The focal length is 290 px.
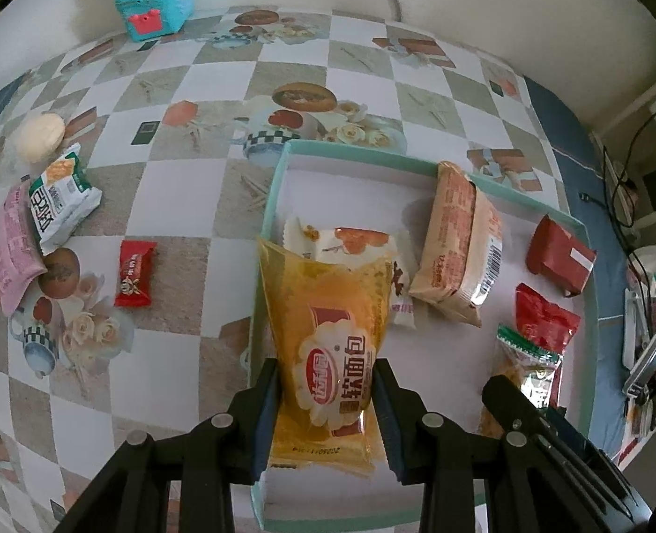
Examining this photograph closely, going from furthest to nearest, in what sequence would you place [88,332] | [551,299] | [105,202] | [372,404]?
[551,299] → [105,202] → [88,332] → [372,404]

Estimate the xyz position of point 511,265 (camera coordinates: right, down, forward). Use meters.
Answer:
(0.147, -0.004, 0.197)

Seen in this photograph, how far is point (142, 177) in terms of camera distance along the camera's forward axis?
0.556ft

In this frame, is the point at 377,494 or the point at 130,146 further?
the point at 130,146

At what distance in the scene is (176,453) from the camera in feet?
0.200

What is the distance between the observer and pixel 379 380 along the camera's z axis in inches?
3.79

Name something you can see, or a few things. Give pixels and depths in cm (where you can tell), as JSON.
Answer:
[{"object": "green-rimmed tray", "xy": [268, 224], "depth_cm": 14.8}, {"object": "yellow bread packet", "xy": [329, 346], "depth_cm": 9.8}, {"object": "checked tablecloth", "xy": [194, 271], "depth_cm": 16.1}, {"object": "pale round bun", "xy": [40, 136]}, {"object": "pink packet", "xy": [13, 248]}, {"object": "small red candy packet", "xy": [135, 273], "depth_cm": 14.0}]

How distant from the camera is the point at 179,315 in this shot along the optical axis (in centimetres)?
15.2

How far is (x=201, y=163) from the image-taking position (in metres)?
0.179

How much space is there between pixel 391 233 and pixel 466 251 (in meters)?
0.053

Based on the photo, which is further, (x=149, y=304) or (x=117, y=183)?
(x=117, y=183)

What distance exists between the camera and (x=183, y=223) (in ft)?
0.546

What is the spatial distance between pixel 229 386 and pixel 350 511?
11.3cm

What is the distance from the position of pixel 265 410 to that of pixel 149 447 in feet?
0.128

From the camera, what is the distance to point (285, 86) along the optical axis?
0.680ft

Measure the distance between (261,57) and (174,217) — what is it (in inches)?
6.99

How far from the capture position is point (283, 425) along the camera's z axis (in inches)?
3.86

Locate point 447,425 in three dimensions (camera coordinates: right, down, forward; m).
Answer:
(0.035, 0.045, 0.068)
